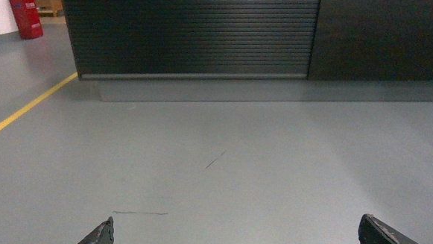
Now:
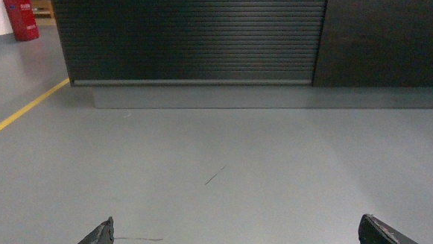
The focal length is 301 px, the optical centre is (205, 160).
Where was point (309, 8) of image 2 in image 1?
[304, 6]
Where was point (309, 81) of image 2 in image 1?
[304, 75]
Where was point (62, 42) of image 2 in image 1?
[70, 37]
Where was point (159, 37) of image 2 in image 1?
[163, 33]
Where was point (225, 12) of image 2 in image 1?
[225, 9]
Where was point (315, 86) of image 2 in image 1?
[310, 80]
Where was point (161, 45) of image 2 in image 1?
[164, 40]
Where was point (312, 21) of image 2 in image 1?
[307, 18]
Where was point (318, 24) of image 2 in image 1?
[312, 20]
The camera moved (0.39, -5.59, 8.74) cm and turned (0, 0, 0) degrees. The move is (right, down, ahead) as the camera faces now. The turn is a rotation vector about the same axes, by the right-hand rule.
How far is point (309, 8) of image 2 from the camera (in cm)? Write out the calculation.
Match in image 1: (304, 6)
Lens distortion: small
With the camera's turn undone = (304, 6) rotated by (0, 0, 0) degrees = (304, 6)
Shift in x = 304 - 309 = -5 px, too small to triangulate
Depth ≈ 145.9 cm
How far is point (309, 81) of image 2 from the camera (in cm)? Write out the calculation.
Match in image 1: (304, 75)
Lens distortion: small
With the camera's turn undone = (304, 75) rotated by (0, 0, 0) degrees = (304, 75)
Shift in y = 75 - 81 = -6 px, too small to triangulate
Depth ≈ 163.9 cm
